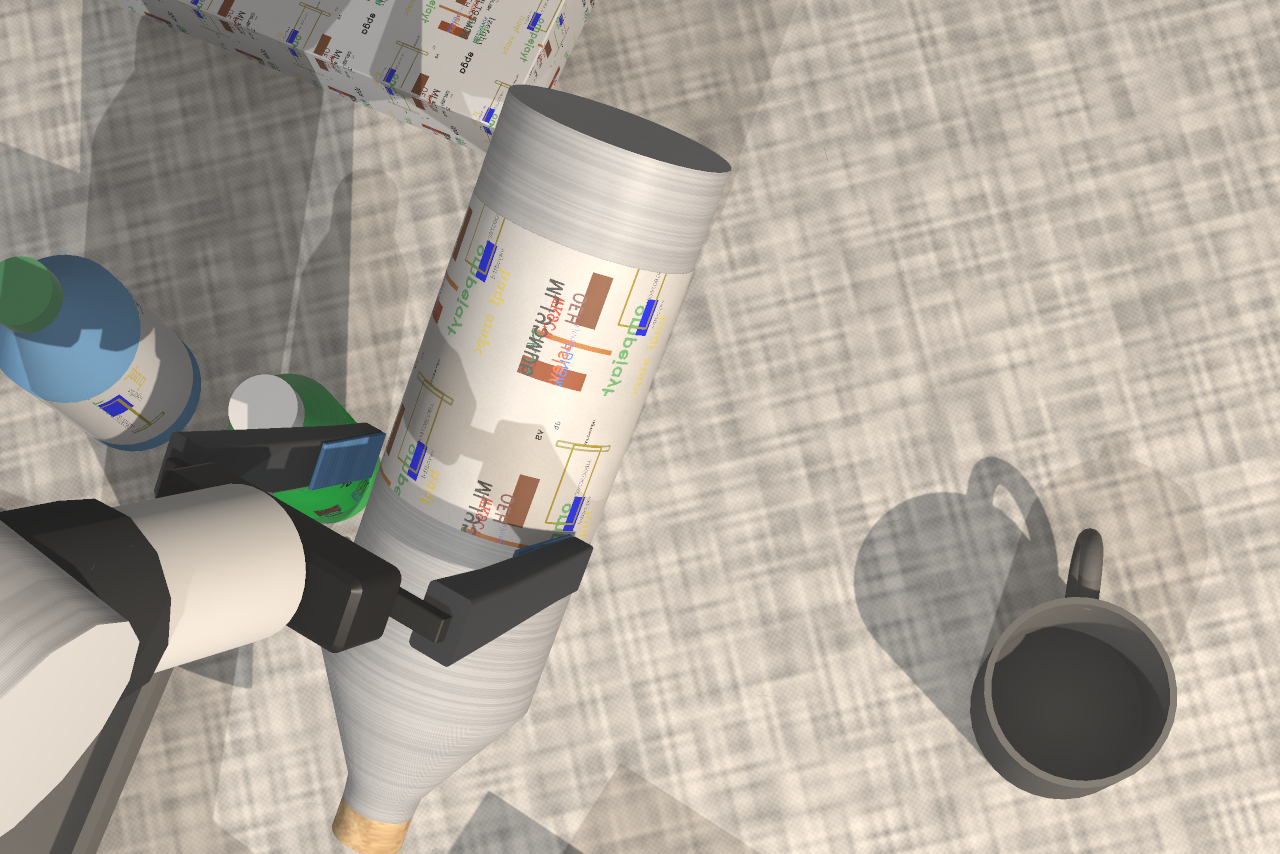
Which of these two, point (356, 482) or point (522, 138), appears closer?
point (522, 138)

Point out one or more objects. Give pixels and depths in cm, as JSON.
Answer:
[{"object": "bottle", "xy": [515, 420], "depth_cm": 78.5}]

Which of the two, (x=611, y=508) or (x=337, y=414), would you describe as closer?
(x=337, y=414)

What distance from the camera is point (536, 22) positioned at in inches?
40.46

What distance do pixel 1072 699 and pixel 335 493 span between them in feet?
1.151

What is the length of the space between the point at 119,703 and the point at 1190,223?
56.1 centimetres

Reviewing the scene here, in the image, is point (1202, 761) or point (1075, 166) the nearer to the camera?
point (1202, 761)

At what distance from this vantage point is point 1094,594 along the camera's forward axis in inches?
36.49

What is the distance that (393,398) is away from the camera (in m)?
1.044

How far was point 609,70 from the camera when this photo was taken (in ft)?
3.525

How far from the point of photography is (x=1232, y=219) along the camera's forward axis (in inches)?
40.66

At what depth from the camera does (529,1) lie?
3.381 ft

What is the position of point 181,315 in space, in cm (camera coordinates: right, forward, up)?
(-22.7, 106.2, 5.5)

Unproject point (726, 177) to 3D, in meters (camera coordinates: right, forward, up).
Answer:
(0.032, 0.791, 0.092)

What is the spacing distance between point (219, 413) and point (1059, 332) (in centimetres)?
40.9

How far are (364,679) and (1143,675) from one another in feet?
1.179

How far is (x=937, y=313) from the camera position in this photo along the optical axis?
103.3 centimetres

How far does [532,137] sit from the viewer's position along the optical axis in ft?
2.513
